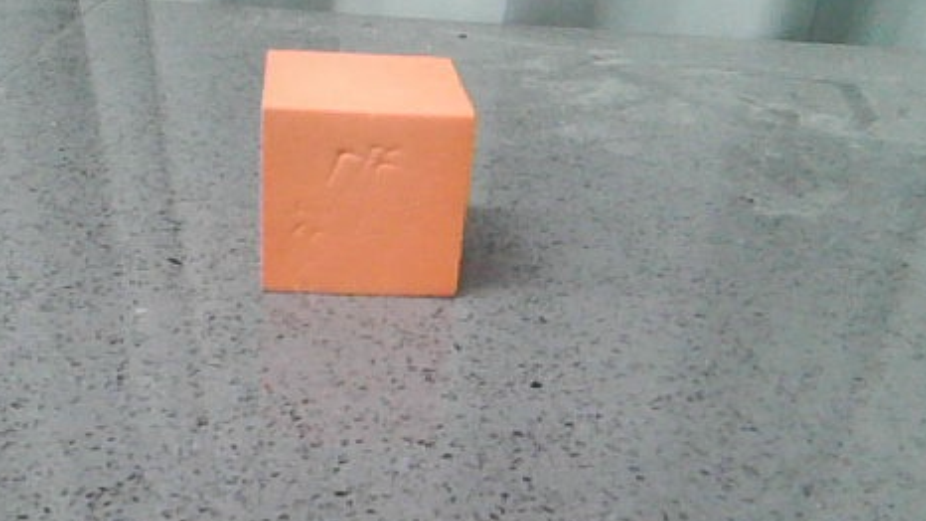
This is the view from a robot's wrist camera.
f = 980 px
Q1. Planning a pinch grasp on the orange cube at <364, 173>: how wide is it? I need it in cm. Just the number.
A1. 6.1

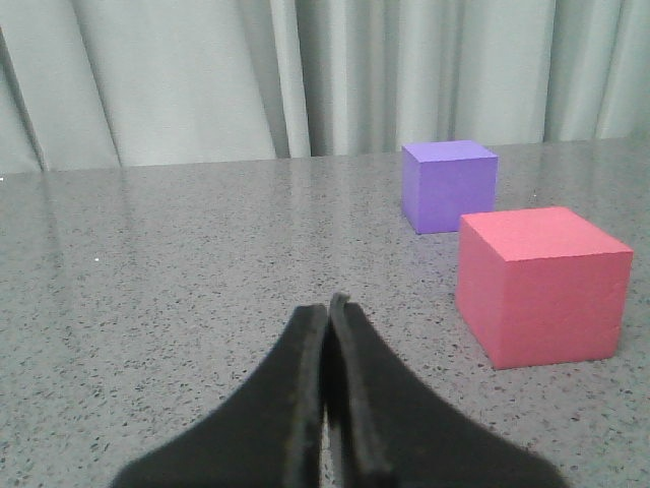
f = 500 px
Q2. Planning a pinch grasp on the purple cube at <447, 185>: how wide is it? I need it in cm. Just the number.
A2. 7.6

